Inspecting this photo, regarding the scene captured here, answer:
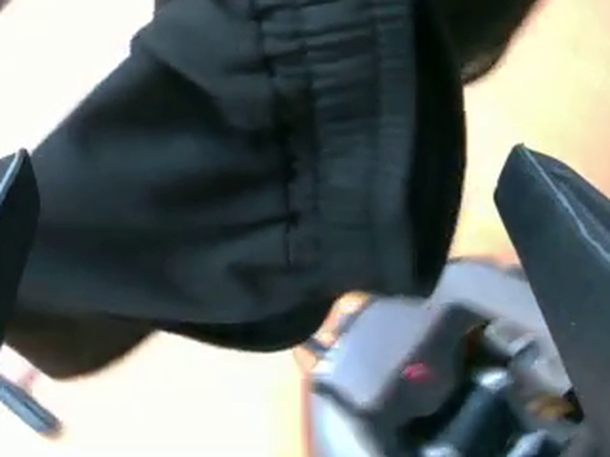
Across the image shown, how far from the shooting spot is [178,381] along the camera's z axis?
1278mm

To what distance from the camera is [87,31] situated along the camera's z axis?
1381 millimetres

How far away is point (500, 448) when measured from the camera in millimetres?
1098

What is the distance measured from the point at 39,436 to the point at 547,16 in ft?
4.687

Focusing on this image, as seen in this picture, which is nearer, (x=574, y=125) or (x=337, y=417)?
(x=337, y=417)

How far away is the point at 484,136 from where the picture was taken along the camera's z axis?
1.396m

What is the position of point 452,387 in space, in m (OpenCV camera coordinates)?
(0.247, 0.270, 1.117)

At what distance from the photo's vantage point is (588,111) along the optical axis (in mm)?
1414

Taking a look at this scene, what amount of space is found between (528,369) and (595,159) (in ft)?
1.688

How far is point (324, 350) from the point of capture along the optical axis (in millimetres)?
1124

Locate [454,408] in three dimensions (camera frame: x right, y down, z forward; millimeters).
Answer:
(251, 308, 1124)

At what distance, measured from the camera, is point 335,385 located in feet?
3.605

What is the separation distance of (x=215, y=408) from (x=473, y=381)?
505mm

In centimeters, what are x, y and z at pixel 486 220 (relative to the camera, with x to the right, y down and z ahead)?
(37.4, -1.7, 135.7)

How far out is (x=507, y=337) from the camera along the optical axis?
1.156 metres

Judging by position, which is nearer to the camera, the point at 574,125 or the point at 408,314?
the point at 408,314

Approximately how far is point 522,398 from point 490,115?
1.991 ft

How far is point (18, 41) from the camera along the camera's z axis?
1367mm

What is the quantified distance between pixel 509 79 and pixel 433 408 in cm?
74.2

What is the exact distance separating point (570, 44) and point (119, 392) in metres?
1.236
